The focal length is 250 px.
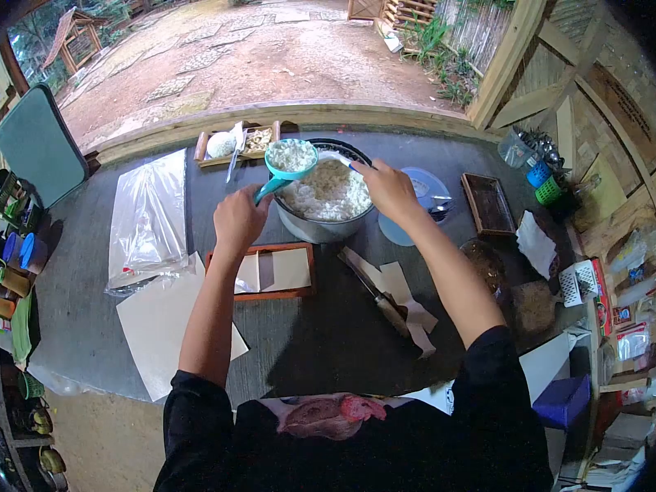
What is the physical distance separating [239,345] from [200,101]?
117.28 inches

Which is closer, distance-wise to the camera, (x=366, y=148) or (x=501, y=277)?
(x=501, y=277)

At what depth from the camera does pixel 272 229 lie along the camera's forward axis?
587 mm

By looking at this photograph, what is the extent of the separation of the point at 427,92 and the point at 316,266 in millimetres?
3201

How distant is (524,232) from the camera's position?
64.5 cm

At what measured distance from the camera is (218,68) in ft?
9.131

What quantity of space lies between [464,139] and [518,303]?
625 mm

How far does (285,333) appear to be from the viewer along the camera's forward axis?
1.644 ft

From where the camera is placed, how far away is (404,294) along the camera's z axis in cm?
55.4

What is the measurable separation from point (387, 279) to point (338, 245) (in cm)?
13.8

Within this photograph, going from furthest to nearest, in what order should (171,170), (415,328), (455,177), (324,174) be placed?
(455,177), (171,170), (324,174), (415,328)

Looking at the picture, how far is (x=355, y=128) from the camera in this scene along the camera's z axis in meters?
0.776

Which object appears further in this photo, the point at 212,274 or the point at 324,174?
the point at 324,174

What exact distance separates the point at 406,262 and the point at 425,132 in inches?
20.25

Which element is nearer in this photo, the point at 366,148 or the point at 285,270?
the point at 285,270

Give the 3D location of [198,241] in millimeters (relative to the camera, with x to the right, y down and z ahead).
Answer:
(-319, -14, 566)

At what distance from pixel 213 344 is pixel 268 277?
0.242 metres

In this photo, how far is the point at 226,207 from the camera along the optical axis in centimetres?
37.6

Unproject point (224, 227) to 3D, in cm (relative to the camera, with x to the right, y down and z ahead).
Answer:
(-16.0, -3.0, 36.7)

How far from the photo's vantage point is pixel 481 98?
2.263 feet

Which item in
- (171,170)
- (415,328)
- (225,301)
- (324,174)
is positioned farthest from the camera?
(171,170)

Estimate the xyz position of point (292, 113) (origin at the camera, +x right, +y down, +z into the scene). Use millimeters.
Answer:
(-108, -425, 723)

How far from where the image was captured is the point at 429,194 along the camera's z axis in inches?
22.74
